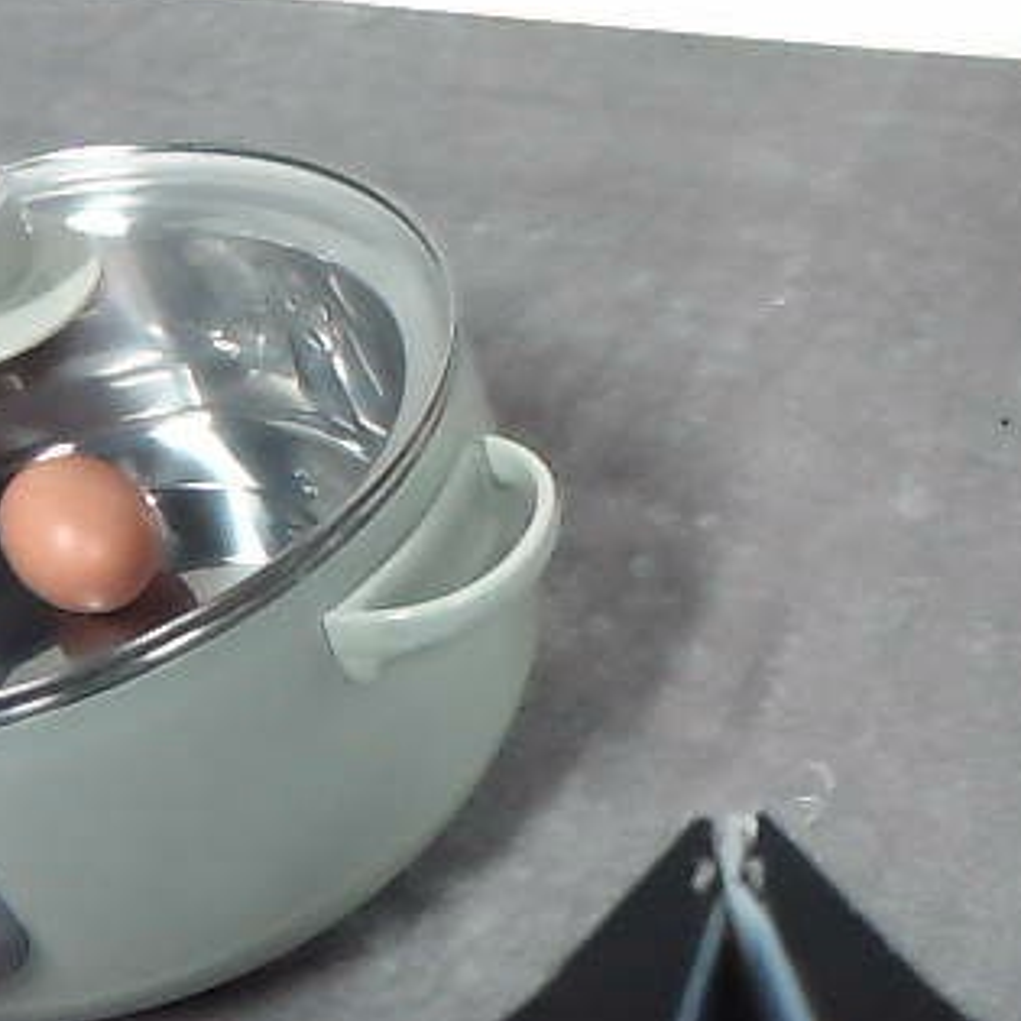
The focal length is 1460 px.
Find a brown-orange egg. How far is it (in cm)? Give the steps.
Pixel: (79, 533)
Endpoints: (20, 473), (141, 595)
Size in pixels = √((141 - 20)² + (595 - 473)²) = 172 px
Physical size ≈ 4.8 cm
Depth = focal length × physical size / size in pixels = 1460 × 4.8 / 172 = 40.7 cm
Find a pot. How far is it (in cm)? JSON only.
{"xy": [160, 740], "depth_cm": 32.5}
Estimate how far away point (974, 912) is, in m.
0.409
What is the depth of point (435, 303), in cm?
39.7
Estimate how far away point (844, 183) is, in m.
0.680
